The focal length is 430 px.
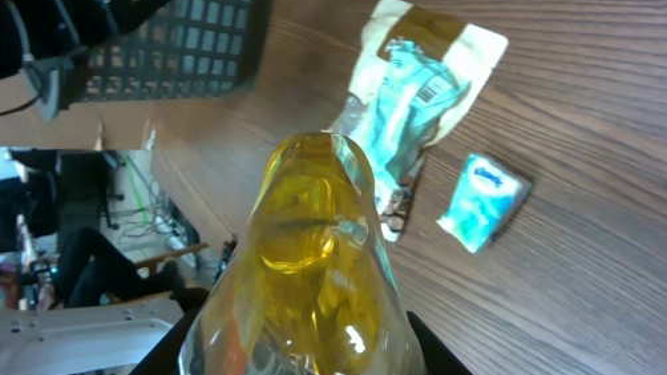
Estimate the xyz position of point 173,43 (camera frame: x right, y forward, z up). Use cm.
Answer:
(-20.3, 52.9, 18.2)

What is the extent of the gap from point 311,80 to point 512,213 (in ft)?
1.011

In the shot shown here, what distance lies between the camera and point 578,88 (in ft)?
1.105

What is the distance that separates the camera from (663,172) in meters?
0.302

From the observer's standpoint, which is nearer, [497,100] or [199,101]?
[497,100]

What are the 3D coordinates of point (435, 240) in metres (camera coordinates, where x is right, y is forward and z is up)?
(0.102, 0.439, -0.052)

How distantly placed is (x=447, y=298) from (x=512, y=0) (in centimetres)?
28.0

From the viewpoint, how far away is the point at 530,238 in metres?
0.371

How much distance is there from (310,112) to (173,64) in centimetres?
18.7

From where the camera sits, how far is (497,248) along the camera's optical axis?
39.2cm

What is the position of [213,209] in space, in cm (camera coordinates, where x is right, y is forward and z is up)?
(-22.1, 78.2, -4.0)

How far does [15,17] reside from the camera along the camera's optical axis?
0.872ft

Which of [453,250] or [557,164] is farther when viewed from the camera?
[453,250]

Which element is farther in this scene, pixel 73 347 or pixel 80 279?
pixel 80 279

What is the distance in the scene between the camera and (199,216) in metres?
0.824

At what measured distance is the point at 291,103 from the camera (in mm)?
599

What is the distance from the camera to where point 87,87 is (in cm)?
48.0

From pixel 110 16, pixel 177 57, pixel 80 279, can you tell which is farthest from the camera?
pixel 80 279

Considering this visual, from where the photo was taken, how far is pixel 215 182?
773mm

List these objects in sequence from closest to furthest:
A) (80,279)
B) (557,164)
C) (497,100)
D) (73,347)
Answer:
1. (557,164)
2. (497,100)
3. (73,347)
4. (80,279)

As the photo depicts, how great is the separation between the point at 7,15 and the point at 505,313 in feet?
1.456

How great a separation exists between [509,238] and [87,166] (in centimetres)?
359.2

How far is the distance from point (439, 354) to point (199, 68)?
571 mm
